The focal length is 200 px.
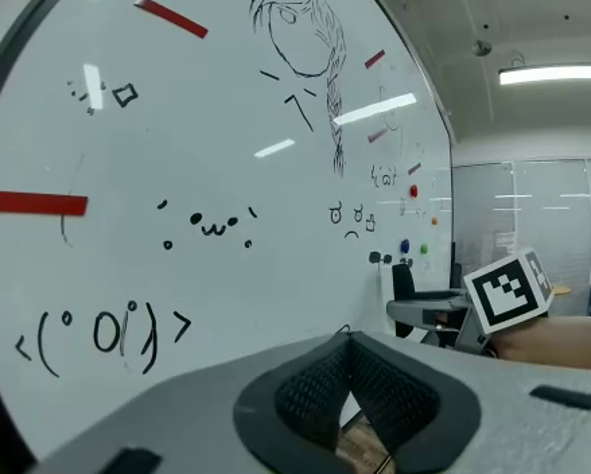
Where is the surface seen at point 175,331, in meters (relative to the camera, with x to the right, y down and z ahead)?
(-0.084, 0.063, 0.129)

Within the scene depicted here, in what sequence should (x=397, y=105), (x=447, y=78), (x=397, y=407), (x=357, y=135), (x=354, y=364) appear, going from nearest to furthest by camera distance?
(x=397, y=407) → (x=354, y=364) → (x=357, y=135) → (x=397, y=105) → (x=447, y=78)

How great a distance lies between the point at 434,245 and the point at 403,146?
358 mm

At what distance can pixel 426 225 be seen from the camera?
18.54 inches

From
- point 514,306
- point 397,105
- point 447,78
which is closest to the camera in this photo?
point 514,306

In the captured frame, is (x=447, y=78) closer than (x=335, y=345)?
No

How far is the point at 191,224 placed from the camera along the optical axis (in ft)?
0.449

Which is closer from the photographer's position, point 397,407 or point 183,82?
point 397,407

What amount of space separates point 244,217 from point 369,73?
1.065 feet

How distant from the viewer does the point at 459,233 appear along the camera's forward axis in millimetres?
2269

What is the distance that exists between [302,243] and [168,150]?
13.4cm

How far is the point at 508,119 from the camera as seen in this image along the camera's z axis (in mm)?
1650

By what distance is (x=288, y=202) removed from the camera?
18.8 cm

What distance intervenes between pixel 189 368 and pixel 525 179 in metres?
3.484

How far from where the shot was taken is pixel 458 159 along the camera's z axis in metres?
2.288

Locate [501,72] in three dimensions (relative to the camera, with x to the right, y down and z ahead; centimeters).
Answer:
(199.2, -176.5, 104.2)

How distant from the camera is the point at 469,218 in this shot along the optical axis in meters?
2.174

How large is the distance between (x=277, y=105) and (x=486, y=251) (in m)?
3.142

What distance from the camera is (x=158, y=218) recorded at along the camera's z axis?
0.123 metres

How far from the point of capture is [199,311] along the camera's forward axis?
140 mm

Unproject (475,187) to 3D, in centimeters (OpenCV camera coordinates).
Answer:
(249.1, -71.2, 210.2)

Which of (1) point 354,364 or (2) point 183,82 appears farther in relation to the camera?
(2) point 183,82

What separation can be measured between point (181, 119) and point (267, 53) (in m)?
0.110
